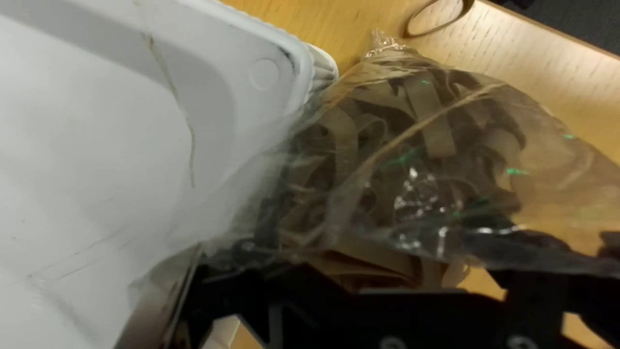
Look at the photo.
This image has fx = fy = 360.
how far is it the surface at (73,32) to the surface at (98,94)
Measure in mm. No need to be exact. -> Somewhere around 29 millimetres.
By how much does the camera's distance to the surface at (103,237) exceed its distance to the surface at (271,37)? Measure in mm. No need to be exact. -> The gap is 36 millimetres.
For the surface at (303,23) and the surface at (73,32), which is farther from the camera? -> Farther: the surface at (303,23)
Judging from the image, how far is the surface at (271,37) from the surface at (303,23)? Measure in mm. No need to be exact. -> It's about 169 millimetres.
